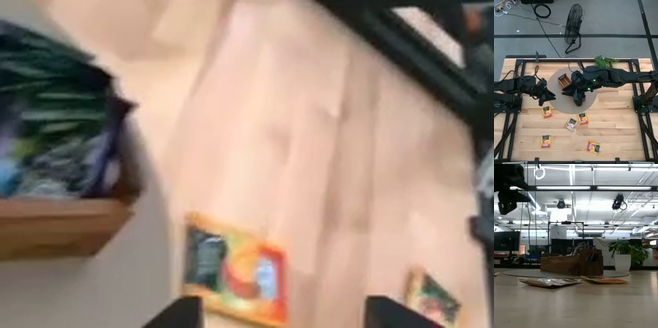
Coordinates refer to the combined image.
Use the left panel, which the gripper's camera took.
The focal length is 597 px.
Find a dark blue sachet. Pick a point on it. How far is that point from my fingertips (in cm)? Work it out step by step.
Where the fingertips would meet: pixel (287, 326), depth ≈ 11.0 cm
Dark blue sachet: pixel (37, 119), depth ≈ 26.9 cm
Forward = object depth - fingertip depth = 26.9 - 11.0 = 15.9 cm
Right of the fingertips ≈ -9.9 cm
Down from the fingertips ≈ -6.6 cm
Total distance = √(forward² + right² + down²) = √(15.9² + (-9.9)² + (-6.6)²) = 19.9 cm
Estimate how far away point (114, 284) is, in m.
0.325
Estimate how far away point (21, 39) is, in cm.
27.2
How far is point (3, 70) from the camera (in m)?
0.267
